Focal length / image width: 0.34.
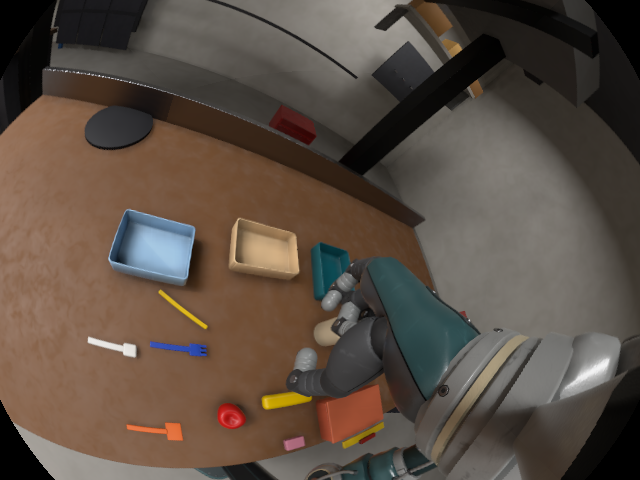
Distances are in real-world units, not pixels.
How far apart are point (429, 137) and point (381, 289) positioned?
5538mm

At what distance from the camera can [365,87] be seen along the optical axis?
11.071 feet

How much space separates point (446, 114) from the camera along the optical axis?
388.5 centimetres

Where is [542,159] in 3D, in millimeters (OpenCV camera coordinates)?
(3932, -1423, 2141)

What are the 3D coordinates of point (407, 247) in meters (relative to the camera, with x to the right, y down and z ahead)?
(0.525, 0.045, 1.222)

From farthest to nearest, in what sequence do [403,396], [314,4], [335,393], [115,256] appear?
[314,4] → [115,256] → [335,393] → [403,396]

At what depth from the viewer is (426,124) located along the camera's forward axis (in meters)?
4.160

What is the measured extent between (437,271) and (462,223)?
1.036 meters

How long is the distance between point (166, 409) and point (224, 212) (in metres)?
0.513

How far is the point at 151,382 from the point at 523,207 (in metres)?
4.446

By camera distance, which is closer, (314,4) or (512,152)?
(314,4)

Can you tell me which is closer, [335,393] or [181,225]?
[335,393]

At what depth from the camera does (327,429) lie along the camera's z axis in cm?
37.8

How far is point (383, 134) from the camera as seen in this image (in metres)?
1.821

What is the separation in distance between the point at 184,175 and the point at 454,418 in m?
0.697

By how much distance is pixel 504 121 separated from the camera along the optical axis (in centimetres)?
276.0

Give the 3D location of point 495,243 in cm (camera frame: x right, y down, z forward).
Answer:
(300.5, 6.0, 283.7)

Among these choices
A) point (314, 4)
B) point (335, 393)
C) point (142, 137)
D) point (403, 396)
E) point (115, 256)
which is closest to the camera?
point (403, 396)

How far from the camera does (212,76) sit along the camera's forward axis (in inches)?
100.44

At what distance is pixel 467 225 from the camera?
3.340 meters

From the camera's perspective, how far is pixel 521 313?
86.27 inches

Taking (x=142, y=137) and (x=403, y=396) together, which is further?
(x=142, y=137)

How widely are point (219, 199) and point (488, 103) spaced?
5.532 meters
